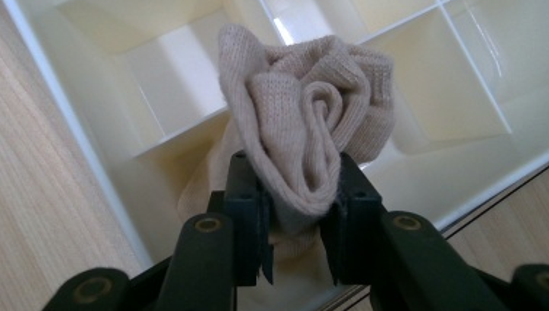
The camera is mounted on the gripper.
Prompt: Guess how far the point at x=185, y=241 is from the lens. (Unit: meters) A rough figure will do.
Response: 0.06 meters from the camera.

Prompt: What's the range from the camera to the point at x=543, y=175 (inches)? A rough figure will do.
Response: Close to 7 inches.

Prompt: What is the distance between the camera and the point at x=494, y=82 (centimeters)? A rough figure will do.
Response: The point at x=494, y=82 sits about 18 centimeters away.

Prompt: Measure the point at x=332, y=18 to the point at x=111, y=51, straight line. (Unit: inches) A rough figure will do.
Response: Straight line: 4 inches.

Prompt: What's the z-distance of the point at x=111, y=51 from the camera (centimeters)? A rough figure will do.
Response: 14 centimeters.

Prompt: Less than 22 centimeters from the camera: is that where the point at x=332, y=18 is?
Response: Yep

